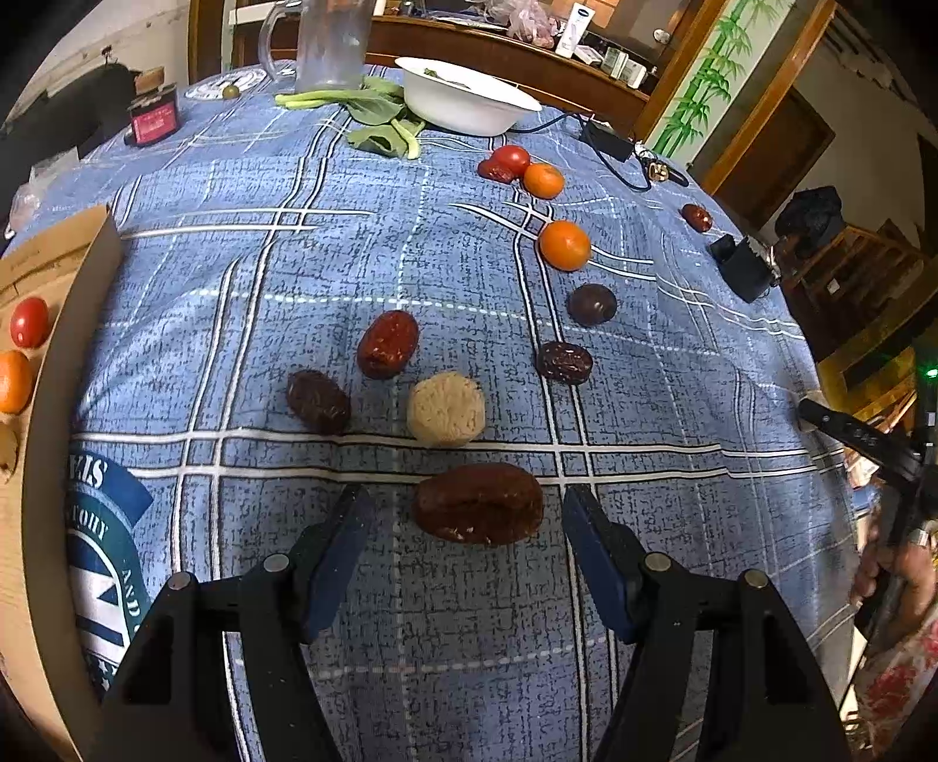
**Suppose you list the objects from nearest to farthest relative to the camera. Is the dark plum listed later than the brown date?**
yes

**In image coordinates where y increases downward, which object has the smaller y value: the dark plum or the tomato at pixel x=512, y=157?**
the tomato

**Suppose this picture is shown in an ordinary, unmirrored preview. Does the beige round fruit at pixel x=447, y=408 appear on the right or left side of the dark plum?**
left

